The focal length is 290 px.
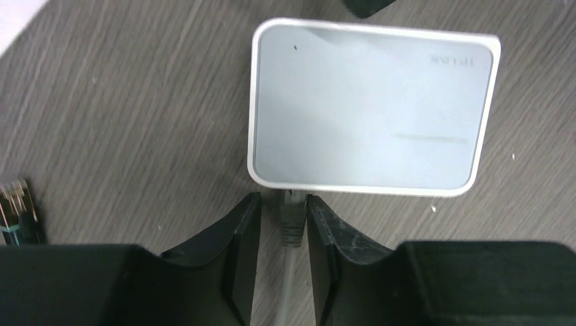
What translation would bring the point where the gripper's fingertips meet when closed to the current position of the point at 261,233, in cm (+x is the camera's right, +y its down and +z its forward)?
(-1.1, 1.9, 0.7)

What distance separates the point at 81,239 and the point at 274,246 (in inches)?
3.98

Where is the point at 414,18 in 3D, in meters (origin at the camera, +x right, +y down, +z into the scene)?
(0.059, -0.068, 0.137)

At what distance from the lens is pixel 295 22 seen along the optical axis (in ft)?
0.376

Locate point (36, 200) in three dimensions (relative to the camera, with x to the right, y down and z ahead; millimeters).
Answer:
(-127, 19, 147)

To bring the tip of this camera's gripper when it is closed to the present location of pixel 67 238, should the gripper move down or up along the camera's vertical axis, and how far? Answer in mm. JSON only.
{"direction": "down", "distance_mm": 20}

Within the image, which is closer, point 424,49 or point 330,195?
point 424,49

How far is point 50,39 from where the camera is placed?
0.132 m

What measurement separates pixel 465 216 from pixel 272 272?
111 millimetres

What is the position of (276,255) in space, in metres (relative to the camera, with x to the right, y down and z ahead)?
(-0.006, 0.050, 0.159)

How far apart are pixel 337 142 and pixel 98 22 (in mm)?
120

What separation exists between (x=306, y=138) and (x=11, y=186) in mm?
140

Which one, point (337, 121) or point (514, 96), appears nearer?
point (337, 121)

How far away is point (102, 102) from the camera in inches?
5.45

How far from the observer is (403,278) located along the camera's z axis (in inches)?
1.36

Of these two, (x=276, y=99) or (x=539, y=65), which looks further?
(x=539, y=65)

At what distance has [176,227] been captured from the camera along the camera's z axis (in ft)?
0.502

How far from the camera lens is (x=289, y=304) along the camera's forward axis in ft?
0.544

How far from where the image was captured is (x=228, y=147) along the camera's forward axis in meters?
0.146

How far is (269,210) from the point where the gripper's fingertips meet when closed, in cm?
1.0

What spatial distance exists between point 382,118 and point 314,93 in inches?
1.22

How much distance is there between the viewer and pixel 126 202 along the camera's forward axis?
14.9 cm

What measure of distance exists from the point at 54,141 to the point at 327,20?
14.3 cm

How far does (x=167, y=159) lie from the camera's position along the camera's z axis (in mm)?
146

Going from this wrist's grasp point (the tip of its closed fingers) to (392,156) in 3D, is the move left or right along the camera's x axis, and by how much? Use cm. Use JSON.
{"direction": "right", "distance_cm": 4.9}
